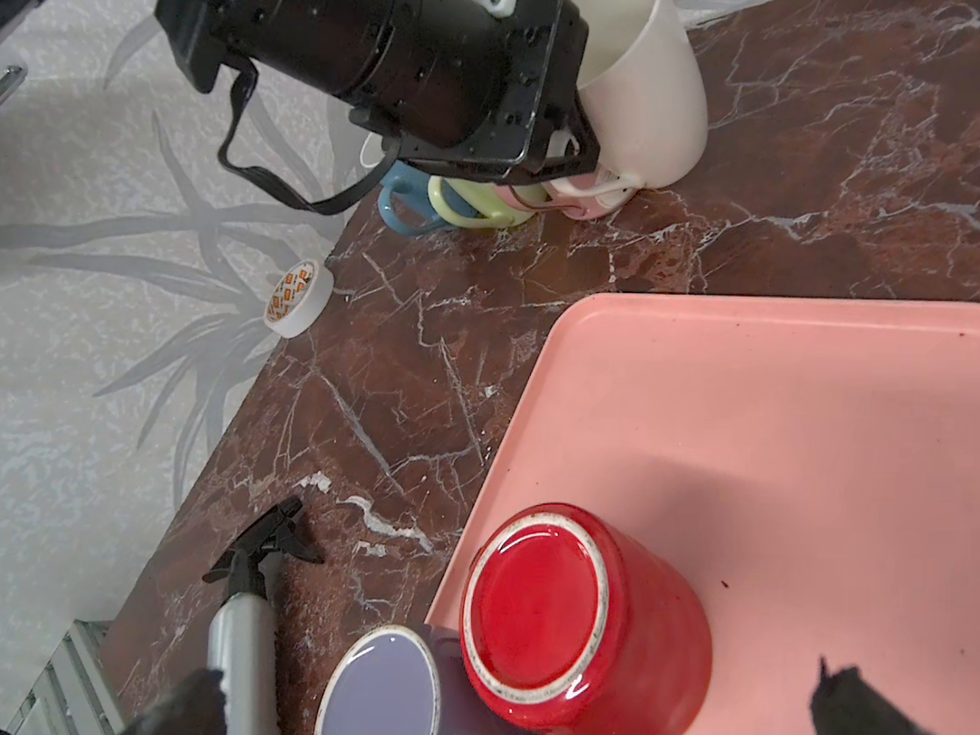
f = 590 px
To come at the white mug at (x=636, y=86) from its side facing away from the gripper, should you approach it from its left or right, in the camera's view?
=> right
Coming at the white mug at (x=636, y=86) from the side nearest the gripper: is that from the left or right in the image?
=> left
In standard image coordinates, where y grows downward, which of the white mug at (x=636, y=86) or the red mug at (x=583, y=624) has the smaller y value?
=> the white mug
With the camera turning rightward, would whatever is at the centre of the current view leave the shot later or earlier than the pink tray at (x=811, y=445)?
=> earlier
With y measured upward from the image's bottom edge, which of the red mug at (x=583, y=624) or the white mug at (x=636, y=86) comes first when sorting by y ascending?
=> the red mug
